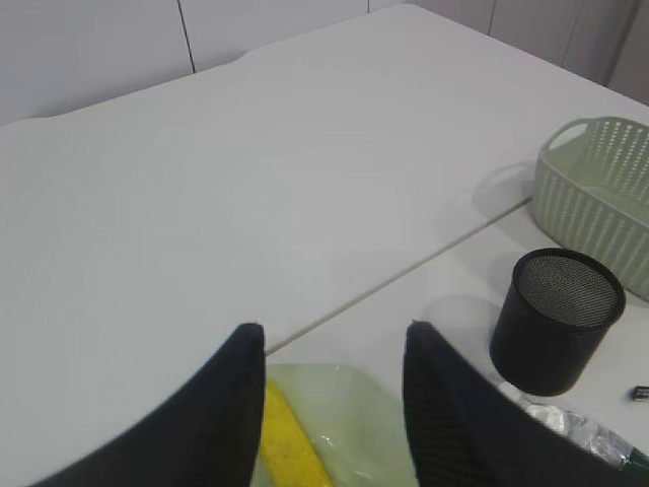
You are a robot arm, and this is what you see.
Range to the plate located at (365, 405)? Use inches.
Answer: 15.5in
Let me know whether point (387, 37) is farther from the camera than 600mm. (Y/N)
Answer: Y
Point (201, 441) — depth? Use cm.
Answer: 7.2cm
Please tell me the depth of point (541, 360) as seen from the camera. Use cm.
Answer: 40.7cm
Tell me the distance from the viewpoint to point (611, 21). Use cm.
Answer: 162.5cm
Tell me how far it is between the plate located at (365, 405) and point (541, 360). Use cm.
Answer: 14.7cm
